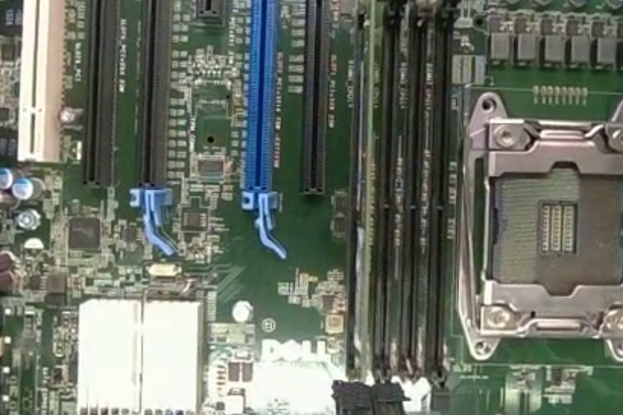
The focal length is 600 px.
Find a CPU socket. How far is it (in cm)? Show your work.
Position in the image: (559, 256)
Endpoints: (561, 336), (564, 122)
Size in pixels = sqrt((564 - 561)**2 + (336 - 122)**2) = 214 px
Physical size ~ 8.2 cm
Distance from the camera = focal length * physical size / size in pixels = 600 * 8.2 / 214 = 23.0 cm
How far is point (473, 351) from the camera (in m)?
0.232
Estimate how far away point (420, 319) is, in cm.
23.0
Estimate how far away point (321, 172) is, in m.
0.229
